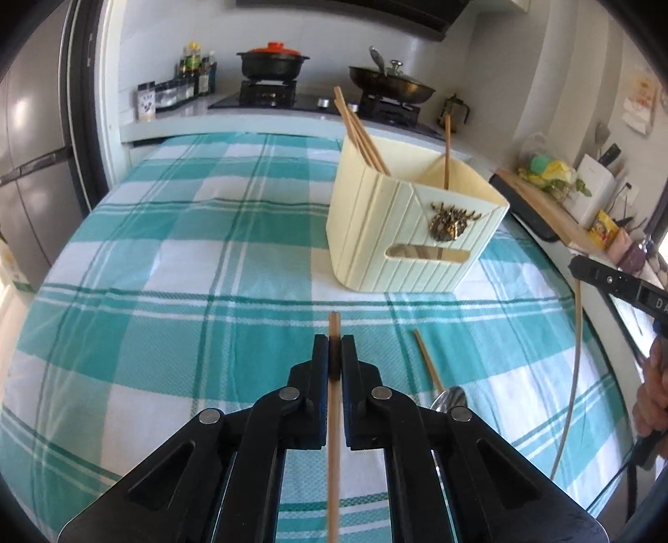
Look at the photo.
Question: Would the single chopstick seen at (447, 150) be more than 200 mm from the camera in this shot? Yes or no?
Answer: Yes.

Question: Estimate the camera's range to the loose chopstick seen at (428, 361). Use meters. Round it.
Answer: That's 0.21 m.

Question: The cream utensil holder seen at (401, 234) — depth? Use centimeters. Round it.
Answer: The depth is 21 cm.

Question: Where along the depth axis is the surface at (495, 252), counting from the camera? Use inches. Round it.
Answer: 15 in from the camera.

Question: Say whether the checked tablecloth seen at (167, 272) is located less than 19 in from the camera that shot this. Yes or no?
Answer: Yes.

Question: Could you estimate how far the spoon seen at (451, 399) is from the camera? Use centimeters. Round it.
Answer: Its depth is about 16 cm.

